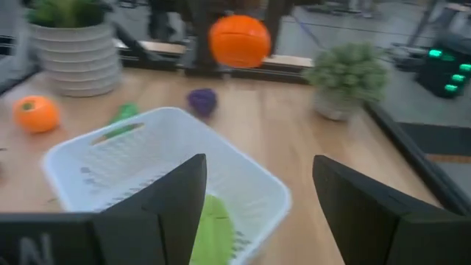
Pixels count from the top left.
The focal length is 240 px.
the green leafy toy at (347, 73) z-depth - 41 centimetres
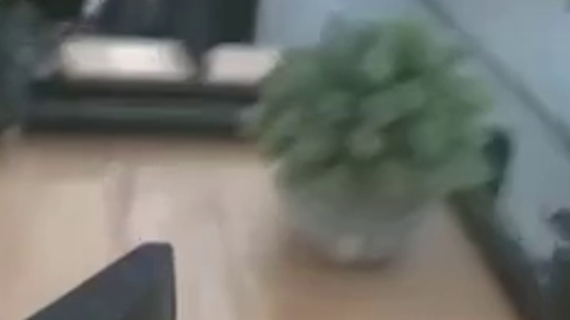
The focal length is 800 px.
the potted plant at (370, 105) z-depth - 44 centimetres
